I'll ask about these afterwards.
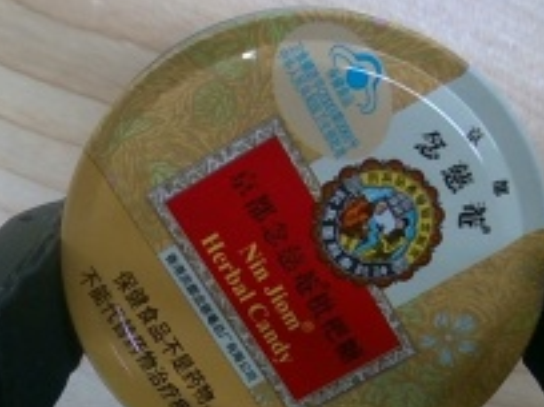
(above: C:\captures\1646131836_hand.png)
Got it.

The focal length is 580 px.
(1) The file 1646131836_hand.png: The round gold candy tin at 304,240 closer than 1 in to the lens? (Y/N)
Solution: N.
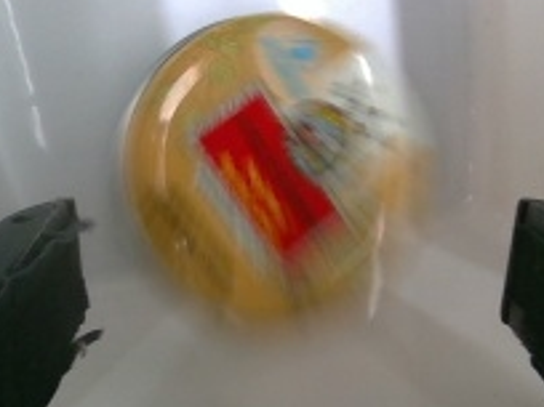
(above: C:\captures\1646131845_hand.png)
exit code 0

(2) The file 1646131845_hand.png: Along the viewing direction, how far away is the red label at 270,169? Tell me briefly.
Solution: About 6.3 in.
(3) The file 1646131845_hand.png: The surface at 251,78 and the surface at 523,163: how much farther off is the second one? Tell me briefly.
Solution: 1.1 in.
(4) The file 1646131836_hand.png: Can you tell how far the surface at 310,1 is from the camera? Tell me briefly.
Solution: Somewhere near 4.1 in.
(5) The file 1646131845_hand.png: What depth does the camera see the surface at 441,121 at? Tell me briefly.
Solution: Looks like 6.9 in.
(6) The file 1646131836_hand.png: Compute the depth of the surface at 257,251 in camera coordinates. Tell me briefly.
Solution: Roughly 2.8 in from the viewpoint.
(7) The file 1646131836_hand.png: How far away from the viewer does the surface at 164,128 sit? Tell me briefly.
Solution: 2.7 in from the camera.
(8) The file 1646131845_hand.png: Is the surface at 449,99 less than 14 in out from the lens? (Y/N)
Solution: Y.
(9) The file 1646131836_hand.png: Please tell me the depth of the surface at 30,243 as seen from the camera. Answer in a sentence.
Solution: It's 3.1 in away.
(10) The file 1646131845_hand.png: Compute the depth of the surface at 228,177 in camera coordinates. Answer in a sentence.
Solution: It's about 6.2 in away.
